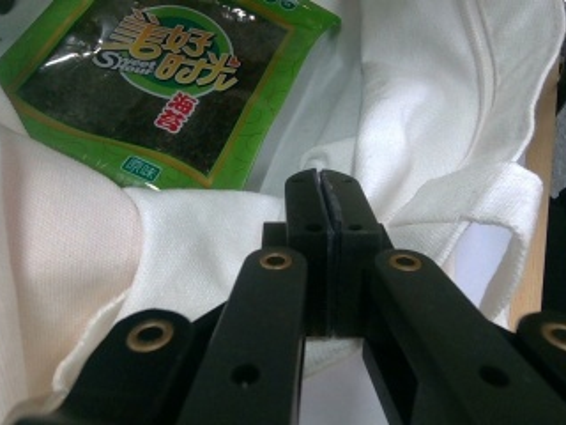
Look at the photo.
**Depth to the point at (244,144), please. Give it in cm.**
The point at (244,144) sits about 15.5 cm away.

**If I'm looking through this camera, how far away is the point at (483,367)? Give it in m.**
It's about 0.052 m away.

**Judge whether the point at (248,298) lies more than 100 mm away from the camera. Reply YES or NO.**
NO

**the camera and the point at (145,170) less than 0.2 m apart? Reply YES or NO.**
YES

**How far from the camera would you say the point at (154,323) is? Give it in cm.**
It's roughly 6.3 cm from the lens.

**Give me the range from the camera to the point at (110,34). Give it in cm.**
Somewhere near 16.4 cm.

